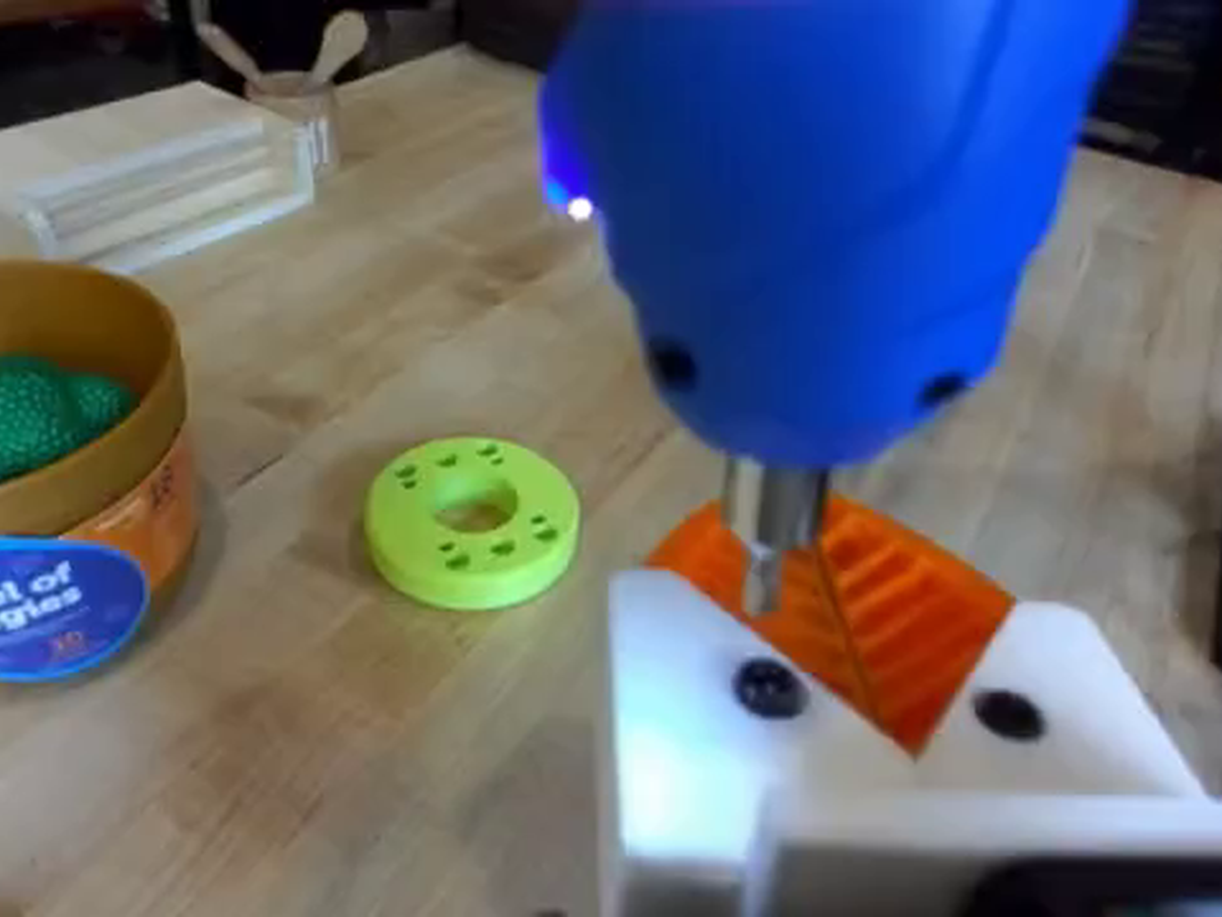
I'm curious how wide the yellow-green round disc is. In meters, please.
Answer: 0.086 meters
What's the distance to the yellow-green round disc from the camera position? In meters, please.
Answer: 0.397 meters
